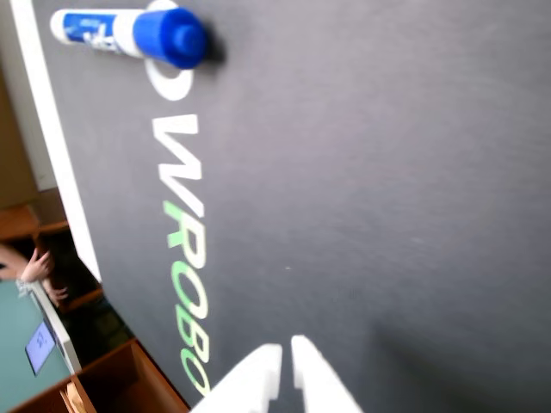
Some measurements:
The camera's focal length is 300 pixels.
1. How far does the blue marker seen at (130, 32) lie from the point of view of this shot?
10.5 cm.
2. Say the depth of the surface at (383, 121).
7.5 cm.
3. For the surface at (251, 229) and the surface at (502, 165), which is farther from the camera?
The surface at (251, 229).
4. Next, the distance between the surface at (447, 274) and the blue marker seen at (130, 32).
12.6 cm.
